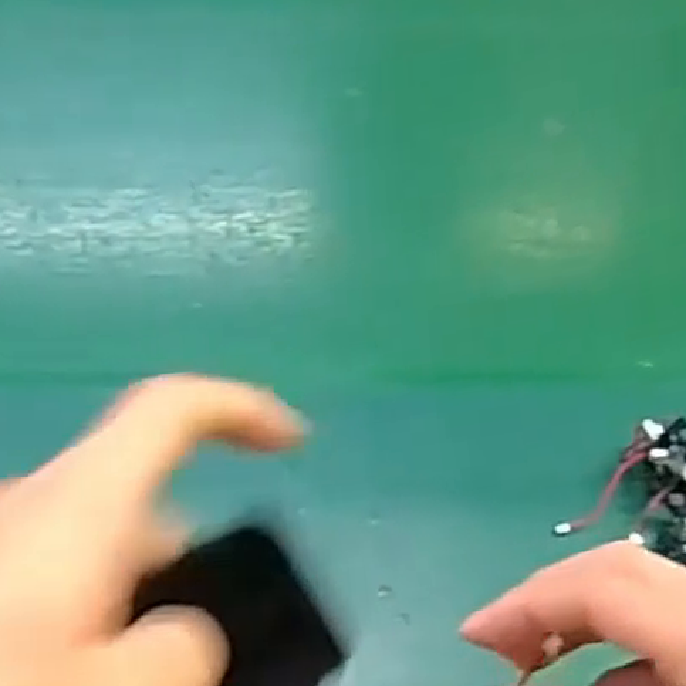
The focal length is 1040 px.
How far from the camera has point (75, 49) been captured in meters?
1.269

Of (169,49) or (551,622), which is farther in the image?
(169,49)

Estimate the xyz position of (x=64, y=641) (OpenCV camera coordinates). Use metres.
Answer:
(-0.052, 0.056, 0.192)

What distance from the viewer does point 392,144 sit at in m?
1.439

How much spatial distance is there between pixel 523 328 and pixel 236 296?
107.1 cm

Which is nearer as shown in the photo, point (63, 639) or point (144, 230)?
point (63, 639)

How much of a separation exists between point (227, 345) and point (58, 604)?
33.2 centimetres

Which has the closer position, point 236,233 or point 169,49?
point 236,233

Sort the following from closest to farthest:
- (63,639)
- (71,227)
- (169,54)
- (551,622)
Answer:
(63,639) < (551,622) < (71,227) < (169,54)

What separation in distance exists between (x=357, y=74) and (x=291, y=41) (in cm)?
11.4

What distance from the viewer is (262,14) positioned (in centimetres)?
127.4

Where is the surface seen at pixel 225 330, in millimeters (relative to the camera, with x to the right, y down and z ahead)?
(-59, -6, 514)

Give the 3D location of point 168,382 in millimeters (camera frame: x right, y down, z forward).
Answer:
(-43, 10, 251)

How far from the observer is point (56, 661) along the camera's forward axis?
0.189 meters

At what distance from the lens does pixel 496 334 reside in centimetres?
154.7

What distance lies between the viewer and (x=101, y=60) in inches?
49.69

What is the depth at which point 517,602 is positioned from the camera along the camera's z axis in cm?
32.7

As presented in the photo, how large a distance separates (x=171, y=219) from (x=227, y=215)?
2.9cm

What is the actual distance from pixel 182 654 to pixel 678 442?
0.907 feet

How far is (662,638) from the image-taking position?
0.298 metres

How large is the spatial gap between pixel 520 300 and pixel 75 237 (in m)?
1.100

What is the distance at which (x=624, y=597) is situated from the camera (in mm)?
310

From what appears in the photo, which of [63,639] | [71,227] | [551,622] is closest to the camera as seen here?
[63,639]
